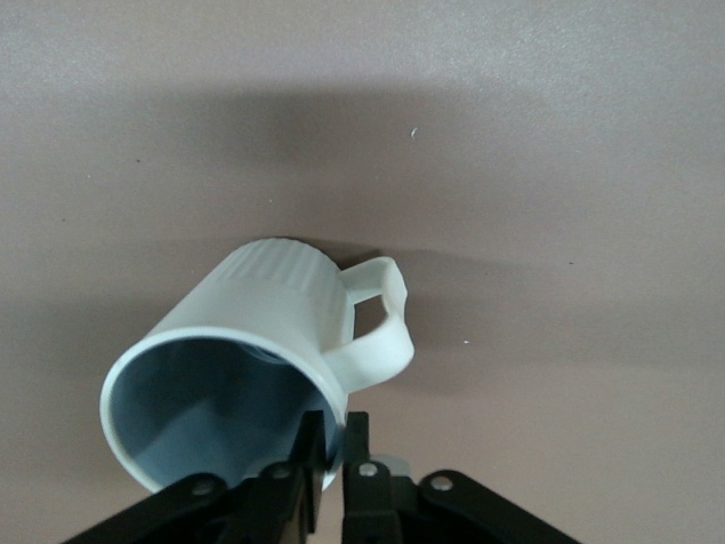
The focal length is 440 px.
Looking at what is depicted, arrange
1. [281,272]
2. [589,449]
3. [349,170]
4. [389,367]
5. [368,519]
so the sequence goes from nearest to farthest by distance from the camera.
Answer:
[368,519], [389,367], [281,272], [349,170], [589,449]

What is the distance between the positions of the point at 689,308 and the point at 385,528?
208 mm

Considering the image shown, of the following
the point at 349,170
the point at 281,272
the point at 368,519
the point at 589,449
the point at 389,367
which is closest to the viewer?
the point at 368,519

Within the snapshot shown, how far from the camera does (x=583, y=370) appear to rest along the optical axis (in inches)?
9.33

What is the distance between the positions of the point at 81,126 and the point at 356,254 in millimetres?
149

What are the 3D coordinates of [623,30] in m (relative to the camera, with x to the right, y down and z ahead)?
(0.106, -0.098, 0.176)

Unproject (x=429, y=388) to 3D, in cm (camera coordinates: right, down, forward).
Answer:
(3.8, 6.6, 25.2)

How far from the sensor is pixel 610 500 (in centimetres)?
26.9

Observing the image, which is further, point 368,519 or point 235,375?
point 235,375

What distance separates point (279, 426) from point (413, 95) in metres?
0.160

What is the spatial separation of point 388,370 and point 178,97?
15.8 centimetres

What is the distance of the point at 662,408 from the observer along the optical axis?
0.789 ft

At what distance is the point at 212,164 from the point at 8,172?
0.367ft

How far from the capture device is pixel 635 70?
181 millimetres

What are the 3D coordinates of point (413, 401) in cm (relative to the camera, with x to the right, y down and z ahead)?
(3.0, 7.5, 25.6)

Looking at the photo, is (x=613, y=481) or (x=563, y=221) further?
(x=613, y=481)

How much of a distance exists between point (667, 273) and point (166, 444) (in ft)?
0.781

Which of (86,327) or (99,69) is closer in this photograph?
(99,69)

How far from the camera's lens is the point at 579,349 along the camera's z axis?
0.233 m

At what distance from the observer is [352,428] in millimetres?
145

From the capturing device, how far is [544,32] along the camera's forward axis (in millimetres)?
180

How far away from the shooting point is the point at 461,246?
0.716 ft

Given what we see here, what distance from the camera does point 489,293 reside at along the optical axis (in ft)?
0.741
